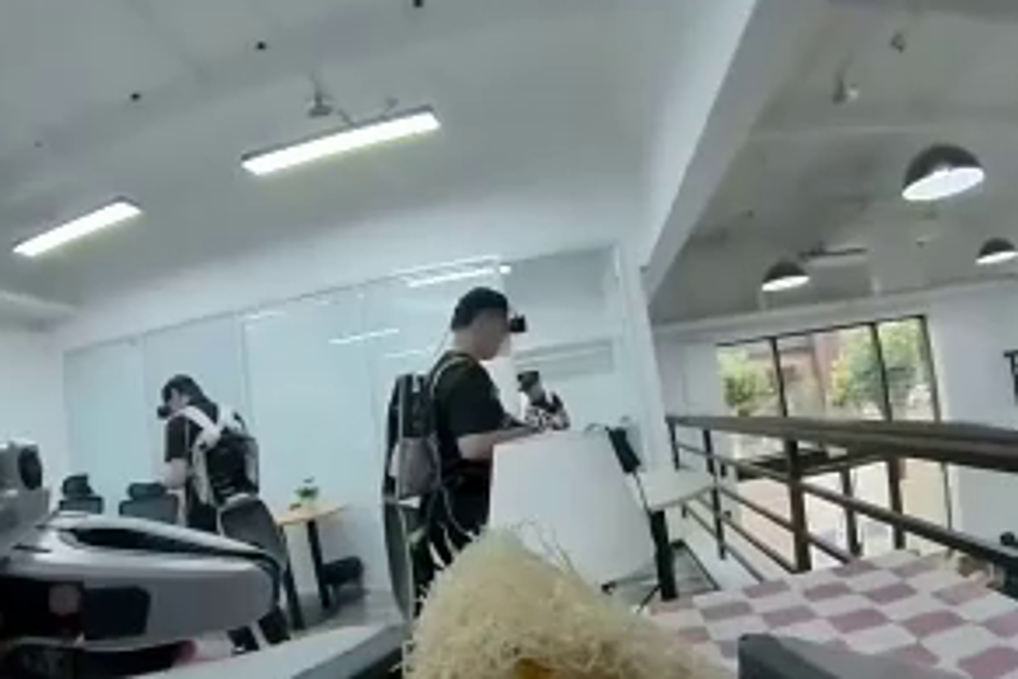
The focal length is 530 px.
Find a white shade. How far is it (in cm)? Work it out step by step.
Pixel: (568, 498)
Edge pixels: (491, 507), (641, 507)
Apparent size = 641 - 491 = 150 px
Real size: about 17.9 cm
Distance from the camera = focal length * real size / apparent size = 530 * 17.9 / 150 = 63.2 cm
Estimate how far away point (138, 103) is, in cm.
278.1
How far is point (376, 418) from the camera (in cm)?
394.2
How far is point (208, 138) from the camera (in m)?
3.287
